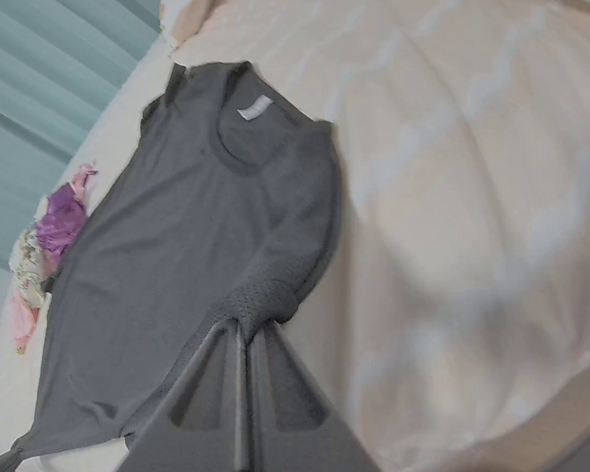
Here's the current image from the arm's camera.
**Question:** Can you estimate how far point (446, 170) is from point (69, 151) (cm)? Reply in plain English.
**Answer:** The straight-line distance between point (69, 151) and point (446, 170) is 205.1 cm.

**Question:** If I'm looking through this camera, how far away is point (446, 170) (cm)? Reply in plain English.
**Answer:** Relative to the camera, point (446, 170) sits at a depth of 13.0 cm.

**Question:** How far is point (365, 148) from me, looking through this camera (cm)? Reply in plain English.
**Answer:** From where the picture was taken, point (365, 148) is about 16.2 cm away.

